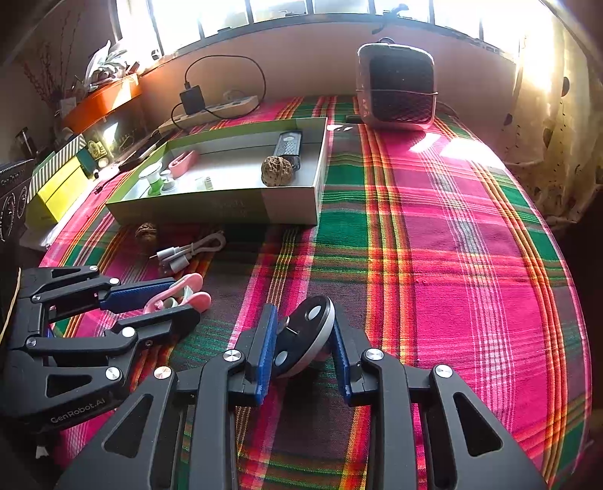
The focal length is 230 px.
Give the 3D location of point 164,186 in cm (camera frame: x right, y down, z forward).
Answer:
(-15.2, -7.5, 22.2)

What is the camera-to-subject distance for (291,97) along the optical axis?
47.4 cm

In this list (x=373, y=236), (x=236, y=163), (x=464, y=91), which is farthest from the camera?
(x=464, y=91)

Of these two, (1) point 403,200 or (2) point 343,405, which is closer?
(2) point 343,405

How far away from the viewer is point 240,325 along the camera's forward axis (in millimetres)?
132

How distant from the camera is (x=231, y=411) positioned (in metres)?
0.057

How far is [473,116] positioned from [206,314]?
0.692 m

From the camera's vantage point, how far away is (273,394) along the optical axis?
10.4cm

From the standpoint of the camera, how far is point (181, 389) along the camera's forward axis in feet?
0.205

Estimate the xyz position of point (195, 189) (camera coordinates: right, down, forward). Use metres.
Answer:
(-0.118, -0.072, 0.235)

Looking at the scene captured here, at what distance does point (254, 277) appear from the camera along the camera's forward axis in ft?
0.502

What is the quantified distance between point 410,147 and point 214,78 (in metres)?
0.520

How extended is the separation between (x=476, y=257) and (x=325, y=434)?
15.6 centimetres

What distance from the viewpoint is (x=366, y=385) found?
0.222ft

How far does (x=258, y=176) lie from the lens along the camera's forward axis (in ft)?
0.753

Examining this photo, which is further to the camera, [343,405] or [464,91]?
[464,91]

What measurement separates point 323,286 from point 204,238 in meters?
0.099

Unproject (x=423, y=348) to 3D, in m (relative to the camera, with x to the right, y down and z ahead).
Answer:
(0.069, 0.053, 0.108)

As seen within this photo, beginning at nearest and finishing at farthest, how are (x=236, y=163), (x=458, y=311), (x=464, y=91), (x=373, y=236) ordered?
(x=458, y=311) → (x=373, y=236) → (x=236, y=163) → (x=464, y=91)

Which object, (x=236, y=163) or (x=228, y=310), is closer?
(x=228, y=310)

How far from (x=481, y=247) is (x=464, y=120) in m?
0.407

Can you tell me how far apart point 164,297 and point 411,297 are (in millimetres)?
157

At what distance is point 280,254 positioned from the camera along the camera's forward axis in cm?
16.3
